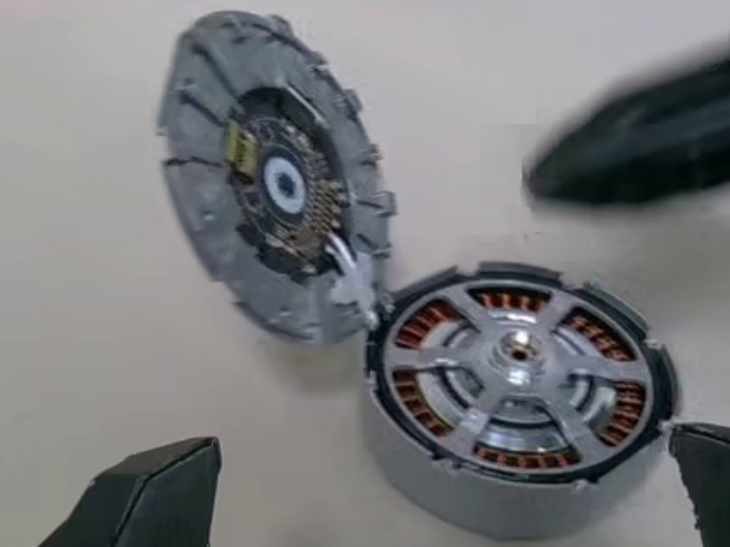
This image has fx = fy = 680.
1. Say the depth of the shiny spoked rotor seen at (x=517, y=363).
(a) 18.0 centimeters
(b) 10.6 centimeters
a
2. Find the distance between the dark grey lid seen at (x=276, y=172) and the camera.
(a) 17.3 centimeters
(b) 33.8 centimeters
a
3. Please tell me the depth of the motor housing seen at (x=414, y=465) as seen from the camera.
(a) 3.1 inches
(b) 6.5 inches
b
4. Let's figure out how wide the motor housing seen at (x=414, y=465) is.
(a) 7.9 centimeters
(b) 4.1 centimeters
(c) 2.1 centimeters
a
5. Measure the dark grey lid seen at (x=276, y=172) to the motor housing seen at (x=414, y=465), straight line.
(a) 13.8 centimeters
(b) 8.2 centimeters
b
